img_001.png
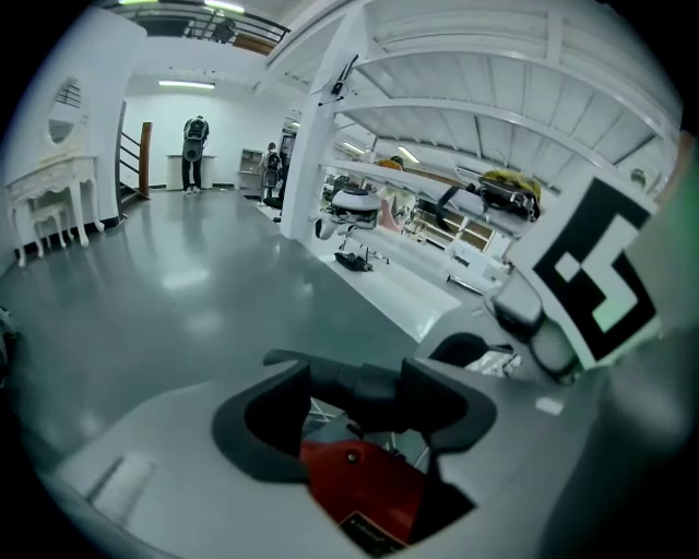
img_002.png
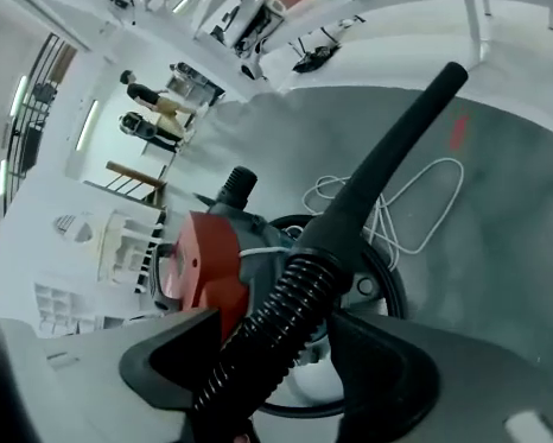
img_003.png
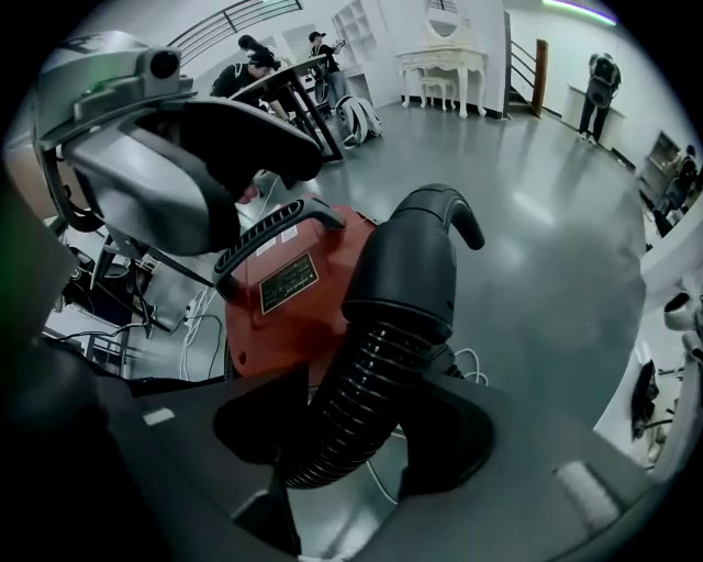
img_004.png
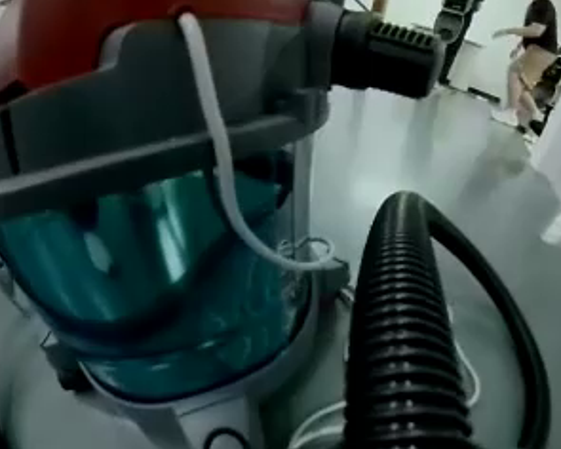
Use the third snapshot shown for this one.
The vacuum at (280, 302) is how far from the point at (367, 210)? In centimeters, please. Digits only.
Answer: 75.3
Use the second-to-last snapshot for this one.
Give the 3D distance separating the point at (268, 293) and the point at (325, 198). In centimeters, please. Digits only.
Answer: 94.8
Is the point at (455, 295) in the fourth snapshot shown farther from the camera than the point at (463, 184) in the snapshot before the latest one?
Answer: No
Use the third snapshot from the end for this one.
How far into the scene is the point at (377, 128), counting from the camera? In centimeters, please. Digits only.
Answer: 52.8
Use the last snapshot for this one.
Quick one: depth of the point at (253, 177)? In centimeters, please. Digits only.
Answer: 18.8
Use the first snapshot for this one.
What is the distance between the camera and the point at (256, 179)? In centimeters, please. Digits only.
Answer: 343.5
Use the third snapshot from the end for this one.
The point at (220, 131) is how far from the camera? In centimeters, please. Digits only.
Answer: 174.8
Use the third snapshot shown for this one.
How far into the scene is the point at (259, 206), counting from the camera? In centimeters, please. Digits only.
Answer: 115.7
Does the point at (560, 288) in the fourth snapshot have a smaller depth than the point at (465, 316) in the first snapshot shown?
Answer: No
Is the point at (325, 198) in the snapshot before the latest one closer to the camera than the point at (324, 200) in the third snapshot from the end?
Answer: No
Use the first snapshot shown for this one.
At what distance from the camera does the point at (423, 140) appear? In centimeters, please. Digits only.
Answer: 102.8
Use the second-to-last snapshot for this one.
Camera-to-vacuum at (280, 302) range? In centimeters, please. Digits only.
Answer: 12.8
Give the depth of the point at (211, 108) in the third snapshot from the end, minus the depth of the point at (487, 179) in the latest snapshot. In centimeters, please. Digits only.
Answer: 169.7
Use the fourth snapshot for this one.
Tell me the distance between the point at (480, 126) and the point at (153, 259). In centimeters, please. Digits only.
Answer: 225.2
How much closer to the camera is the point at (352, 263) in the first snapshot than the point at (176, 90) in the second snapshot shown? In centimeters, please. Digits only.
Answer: 197.7
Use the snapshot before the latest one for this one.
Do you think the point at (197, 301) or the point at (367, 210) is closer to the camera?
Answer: point at (367, 210)
